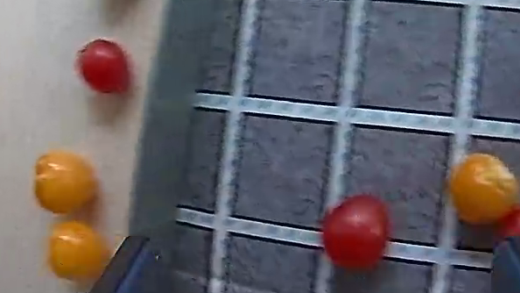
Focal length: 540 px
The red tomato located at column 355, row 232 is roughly 0.8 inches across.
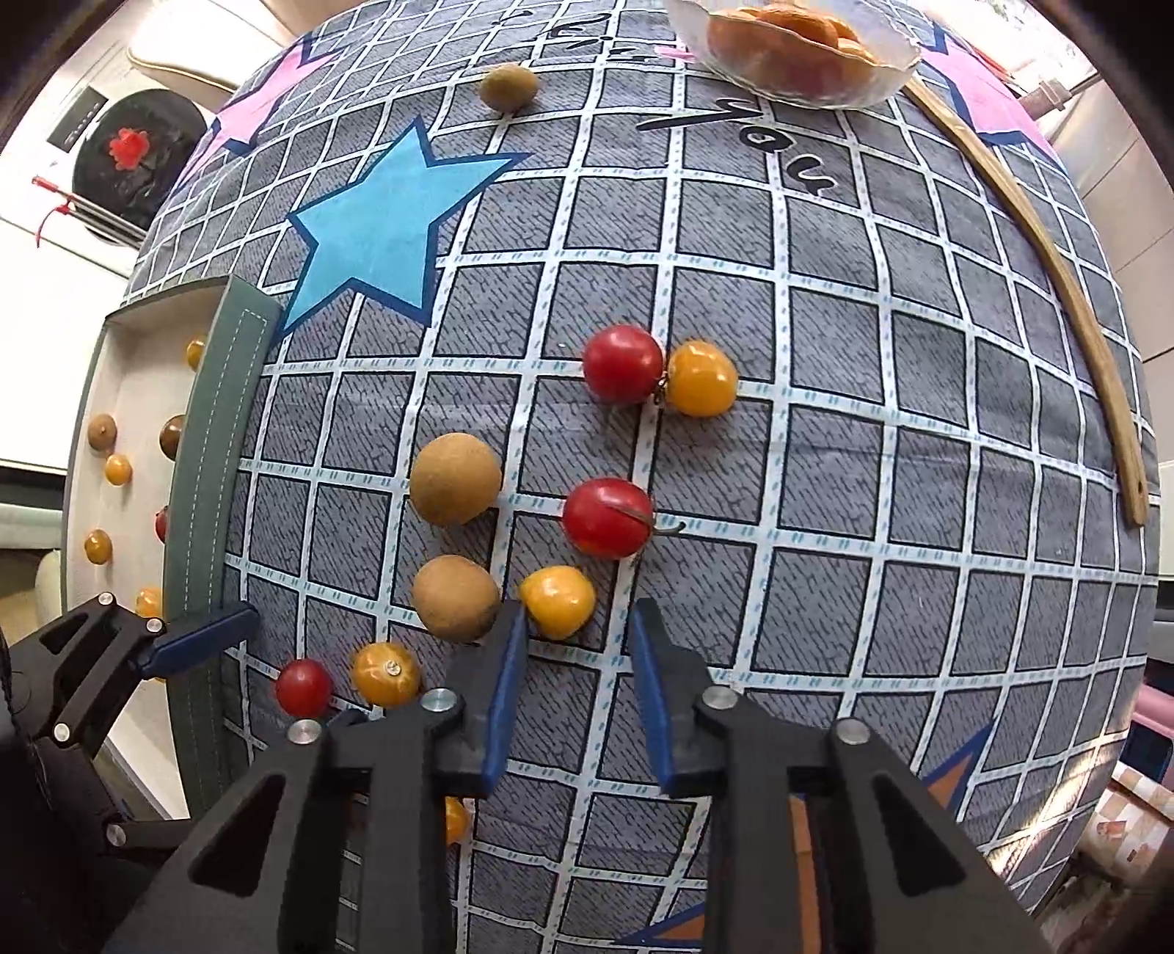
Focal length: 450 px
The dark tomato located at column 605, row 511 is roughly 0.9 inches across.
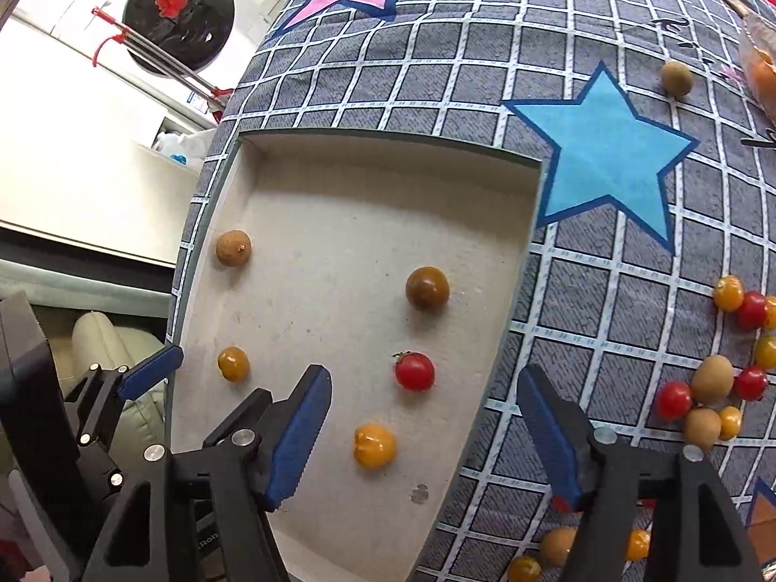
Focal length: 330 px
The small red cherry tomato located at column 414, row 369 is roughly 0.8 inches across.
